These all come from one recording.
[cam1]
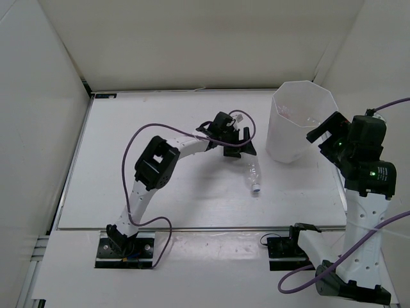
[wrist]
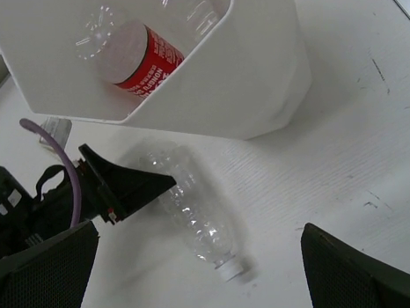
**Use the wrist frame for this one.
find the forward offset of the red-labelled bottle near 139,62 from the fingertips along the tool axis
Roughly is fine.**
~199 mm

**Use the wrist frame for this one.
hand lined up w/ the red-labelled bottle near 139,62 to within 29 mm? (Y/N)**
N

